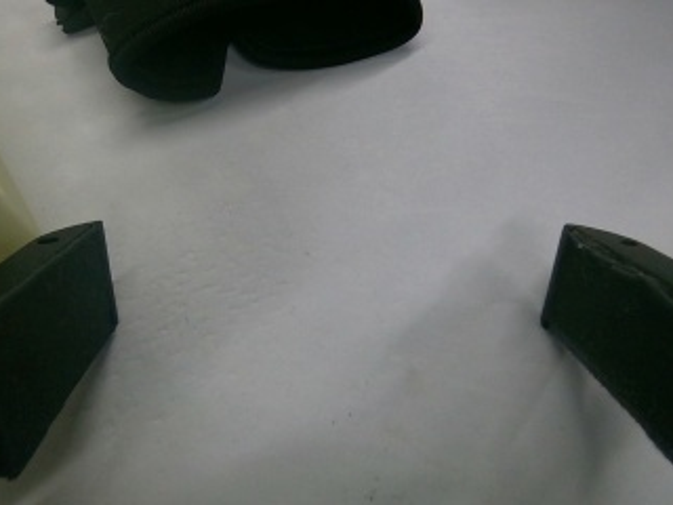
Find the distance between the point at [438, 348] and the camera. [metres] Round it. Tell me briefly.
Looks like 0.10 m.
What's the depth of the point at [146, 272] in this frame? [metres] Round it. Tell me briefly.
Approximately 0.10 m.
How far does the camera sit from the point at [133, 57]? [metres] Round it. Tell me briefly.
The depth is 0.10 m.
